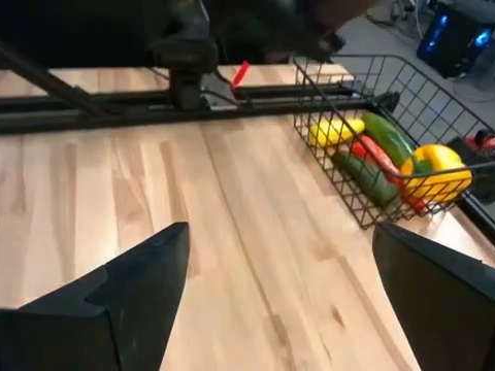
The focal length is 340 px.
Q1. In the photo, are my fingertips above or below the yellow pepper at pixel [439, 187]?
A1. Below.

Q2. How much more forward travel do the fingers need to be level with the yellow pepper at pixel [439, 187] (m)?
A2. Around 0.329 metres.

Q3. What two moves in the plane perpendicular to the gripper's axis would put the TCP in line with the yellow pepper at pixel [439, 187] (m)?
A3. Right by 0.238 metres and down by 0.109 metres.

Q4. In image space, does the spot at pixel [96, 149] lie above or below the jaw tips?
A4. Above.

